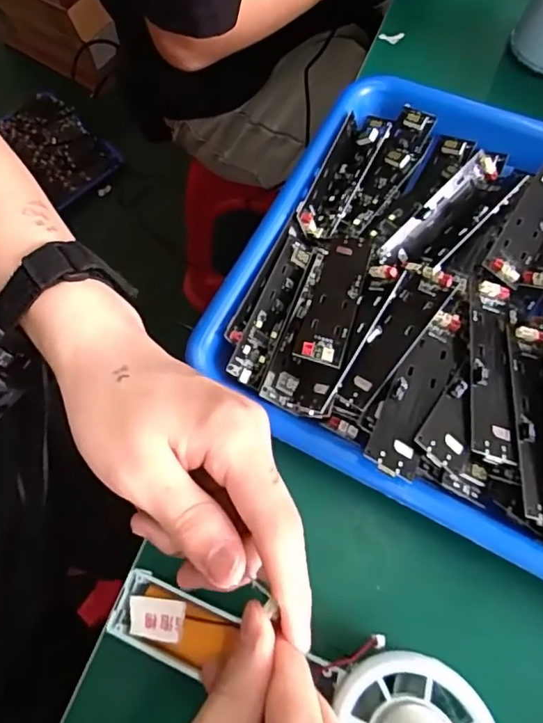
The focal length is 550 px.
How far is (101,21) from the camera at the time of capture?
3.557 feet

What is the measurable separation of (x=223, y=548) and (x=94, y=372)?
0.088 metres

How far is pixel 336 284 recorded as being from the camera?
30.3cm

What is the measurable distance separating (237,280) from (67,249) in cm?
9.3

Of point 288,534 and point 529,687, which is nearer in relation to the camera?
point 288,534

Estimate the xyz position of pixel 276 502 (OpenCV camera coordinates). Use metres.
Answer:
(0.001, 0.051, 0.217)

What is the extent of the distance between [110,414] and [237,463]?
0.055 metres

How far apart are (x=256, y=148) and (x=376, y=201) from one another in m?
0.325

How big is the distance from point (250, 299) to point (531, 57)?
10.92 inches

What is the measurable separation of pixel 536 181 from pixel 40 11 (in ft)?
4.174

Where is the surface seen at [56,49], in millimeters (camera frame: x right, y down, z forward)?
(-541, -783, 1231)

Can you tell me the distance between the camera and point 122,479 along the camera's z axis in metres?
0.219

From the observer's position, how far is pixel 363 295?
0.300 metres

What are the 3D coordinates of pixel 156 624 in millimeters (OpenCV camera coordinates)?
(-50, 109, 251)

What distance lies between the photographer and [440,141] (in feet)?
1.164

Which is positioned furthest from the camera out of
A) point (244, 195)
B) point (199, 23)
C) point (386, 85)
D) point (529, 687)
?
point (244, 195)

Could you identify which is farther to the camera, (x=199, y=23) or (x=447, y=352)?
(x=199, y=23)

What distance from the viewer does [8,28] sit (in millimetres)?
1256

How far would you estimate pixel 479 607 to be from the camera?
0.285 metres

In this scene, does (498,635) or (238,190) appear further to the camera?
(238,190)

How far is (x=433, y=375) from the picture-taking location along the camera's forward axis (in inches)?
11.09

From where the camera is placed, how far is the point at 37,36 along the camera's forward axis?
1.229 m

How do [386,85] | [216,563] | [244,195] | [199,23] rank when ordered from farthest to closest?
[244,195] → [199,23] → [386,85] → [216,563]
